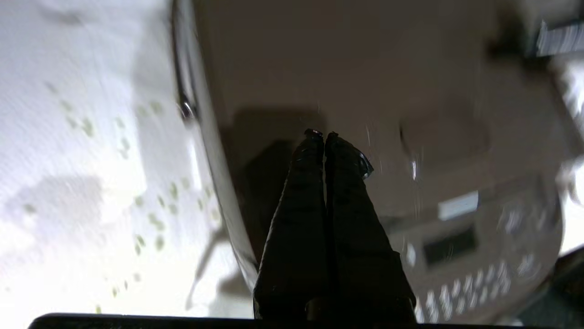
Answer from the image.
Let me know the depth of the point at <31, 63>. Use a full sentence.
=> The image puts the point at <31, 63> at a depth of 375 mm.
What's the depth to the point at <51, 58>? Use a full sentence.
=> The z-distance from the camera to the point at <51, 58> is 384 mm.
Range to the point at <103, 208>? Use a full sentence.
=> Along the camera's viewing axis, the point at <103, 208> is 347 mm out.
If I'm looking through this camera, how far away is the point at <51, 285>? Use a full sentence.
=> The point at <51, 285> has a depth from the camera of 311 mm.
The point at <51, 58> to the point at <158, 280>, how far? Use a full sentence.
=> The estimated distance from the point at <158, 280> to the point at <51, 58> is 320 mm.
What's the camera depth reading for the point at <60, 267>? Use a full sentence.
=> From where the picture was taken, the point at <60, 267> is about 318 mm away.
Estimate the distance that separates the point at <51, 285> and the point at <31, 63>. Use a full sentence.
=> Going straight from the point at <51, 285> to the point at <31, 63> covers 277 mm.
